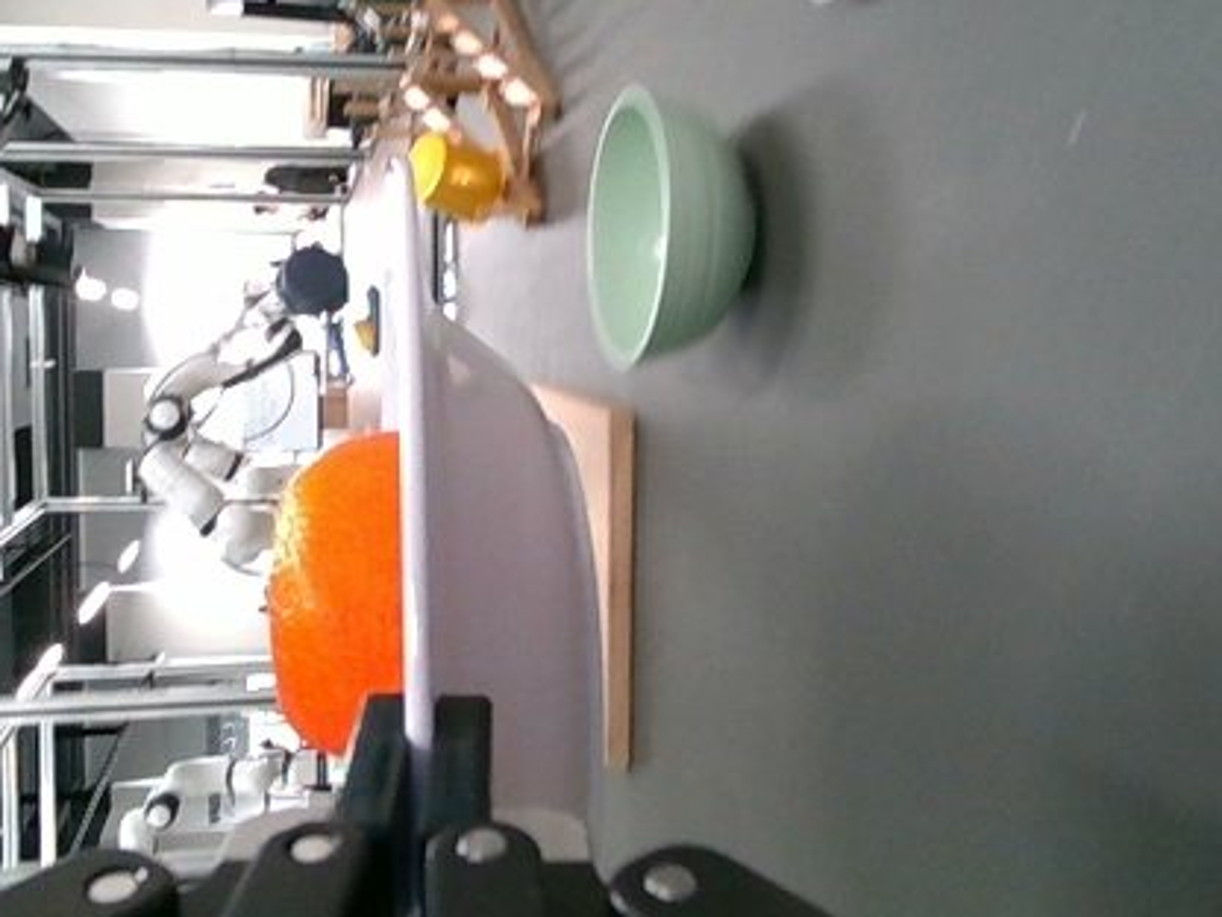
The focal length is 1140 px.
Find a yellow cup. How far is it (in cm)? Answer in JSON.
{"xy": [459, 180], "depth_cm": 99.7}
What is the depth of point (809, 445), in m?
0.48
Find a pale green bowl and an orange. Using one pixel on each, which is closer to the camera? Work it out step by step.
Pale green bowl: at (668, 195), depth ≈ 49.8 cm
Orange: at (336, 630), depth ≈ 19.8 cm
Depths: 19.8 < 49.8
Closer to the camera: orange
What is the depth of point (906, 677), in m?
0.41
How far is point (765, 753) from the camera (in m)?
0.53
